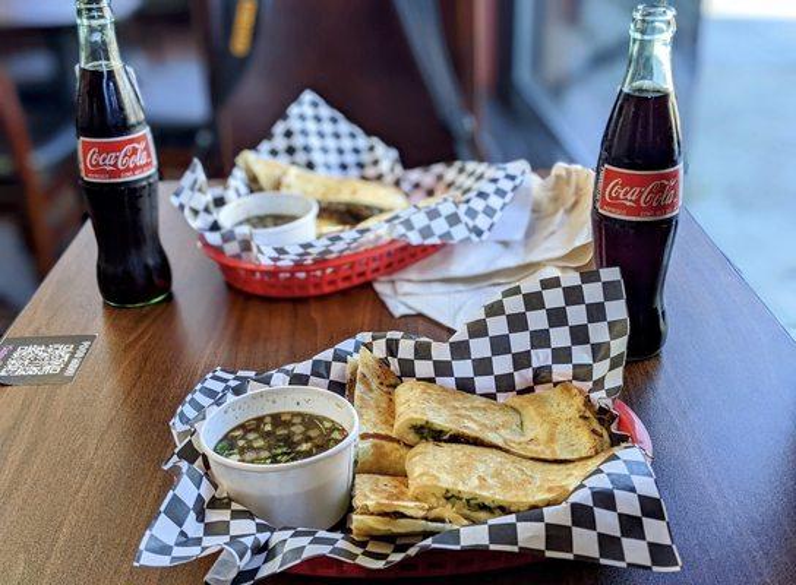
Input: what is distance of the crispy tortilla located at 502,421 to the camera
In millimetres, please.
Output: 839 mm
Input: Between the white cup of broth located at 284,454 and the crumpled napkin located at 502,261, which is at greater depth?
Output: the crumpled napkin
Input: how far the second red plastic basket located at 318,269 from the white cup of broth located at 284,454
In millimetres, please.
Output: 267 mm
